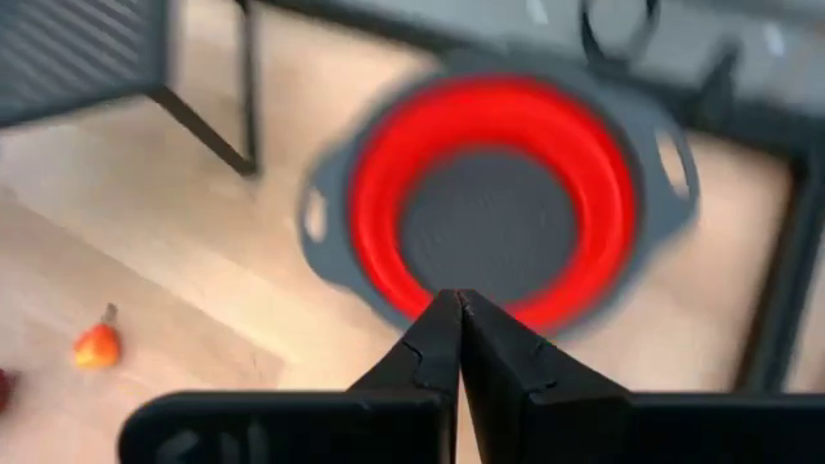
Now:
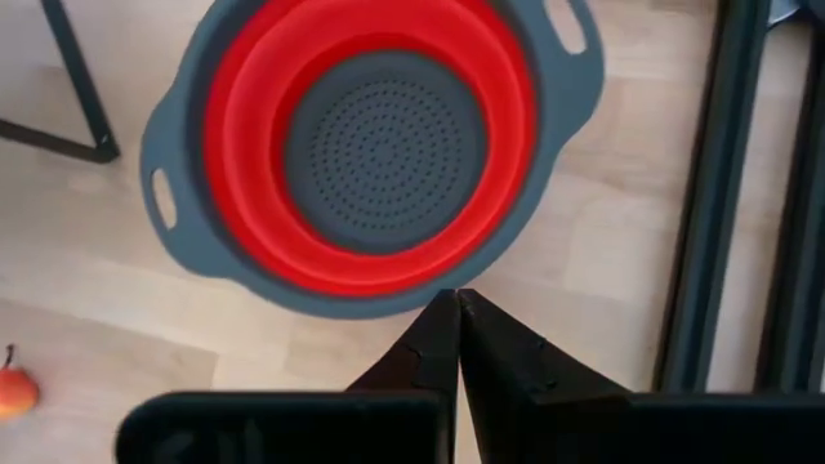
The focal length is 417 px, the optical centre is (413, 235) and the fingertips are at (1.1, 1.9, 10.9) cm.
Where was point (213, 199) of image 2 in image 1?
[352, 227]
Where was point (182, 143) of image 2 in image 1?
[341, 180]
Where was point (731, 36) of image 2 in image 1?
[801, 209]
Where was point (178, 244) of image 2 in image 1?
[316, 254]
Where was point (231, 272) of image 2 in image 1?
[354, 285]
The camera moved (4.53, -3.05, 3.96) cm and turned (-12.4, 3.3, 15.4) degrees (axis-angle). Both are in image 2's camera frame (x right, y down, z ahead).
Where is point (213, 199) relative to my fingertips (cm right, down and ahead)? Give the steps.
In image 1: (352, 227)
Lens distortion: small
Without the rotation = (352, 227) rotated by (12.4, -3.3, -15.4) degrees = (313, 156)
Shift in x = 313 − 213 = 100 px
Pixels from centre = 313 − 413 = -100 px
Depth = (focal length × move right − pixels from centre × move ahead) / shift = (417 × 4.53 − (-100) × 3.96) / 100 = (1889.01 − (-396)) / 100 = 2285.01 / 100 = 22.9 cm
Right of the camera = (x − centre x) × depth / focal length = (213 − 413) × 22.9 / 417 = -11.0 cm
Down from the camera = (y − centre y) × depth / focal length = (199 − 235) × 22.9 / 417 = -2.0 cm
From the fingertips = (right, down, depth) − fingertips = (-11.0, -2.0, 22.9) − (1.1, 1.9, 10.9) = (-12.1, -3.9, 12.0) cm
Between the fingers? no
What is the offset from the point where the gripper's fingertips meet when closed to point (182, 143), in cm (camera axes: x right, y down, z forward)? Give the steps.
In image 1: (341, 180)
Lens distortion: small
Without the rotation = (341, 180) rotated by (12.4, -3.3, -15.4) degrees = (287, 110)
Shift in x = 287 − 182 = 105 px
Pixels from centre = 287 − 413 = -126 px
Depth = (focal length × move right − pixels from centre × move ahead) / shift = (417 × 4.53 − (-126) × 3.96) / 105 = (1889.01 − (-498.96)) / 105 = 2387.97 / 105 = 22.7 cm
Right of the camera ≈ -12.7 cm
Down from the camera ≈ -5.0 cm
From the fingertips = (right, down, depth) − fingertips = (-12.7, -5.0, 22.7) − (1.1, 1.9, 10.9) = (-13.8, -6.9, 11.8) cm
Between the fingers? no
